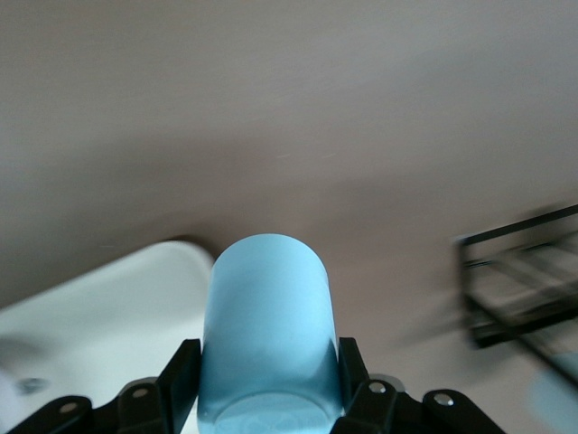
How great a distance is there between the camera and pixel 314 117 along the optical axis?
29.4 centimetres

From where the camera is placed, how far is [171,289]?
31.4cm

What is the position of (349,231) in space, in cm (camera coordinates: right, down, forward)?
(5.4, 0.9, 32.9)

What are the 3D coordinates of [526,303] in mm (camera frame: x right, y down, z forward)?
(261, 92, 387)

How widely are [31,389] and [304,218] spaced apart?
0.296 metres

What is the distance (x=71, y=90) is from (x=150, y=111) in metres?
0.057

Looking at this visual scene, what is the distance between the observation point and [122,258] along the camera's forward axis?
30.1 cm

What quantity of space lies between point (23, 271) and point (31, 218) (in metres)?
0.048

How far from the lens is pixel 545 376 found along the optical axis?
28.7 cm

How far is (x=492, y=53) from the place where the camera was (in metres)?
0.303

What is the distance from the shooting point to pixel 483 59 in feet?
0.993

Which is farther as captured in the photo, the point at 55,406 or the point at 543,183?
the point at 543,183

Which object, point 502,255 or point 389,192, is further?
point 502,255

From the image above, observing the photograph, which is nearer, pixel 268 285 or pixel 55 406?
pixel 55 406

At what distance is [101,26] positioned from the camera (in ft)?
0.824

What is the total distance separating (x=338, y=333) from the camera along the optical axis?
360mm

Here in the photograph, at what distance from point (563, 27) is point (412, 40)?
14.1cm
